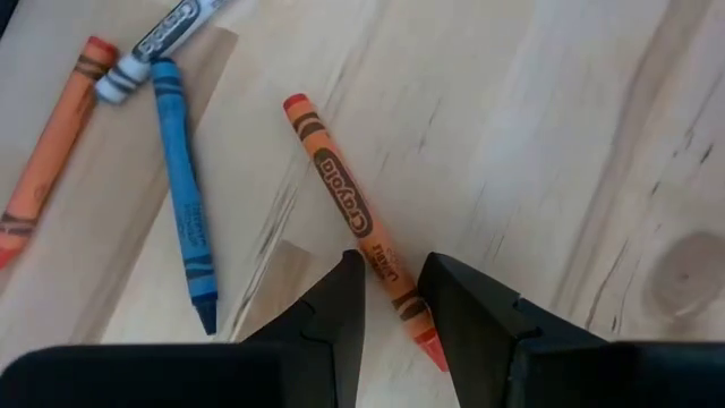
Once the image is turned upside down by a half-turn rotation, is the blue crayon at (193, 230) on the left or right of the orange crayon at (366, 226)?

right

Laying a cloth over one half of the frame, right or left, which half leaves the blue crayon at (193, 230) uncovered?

right

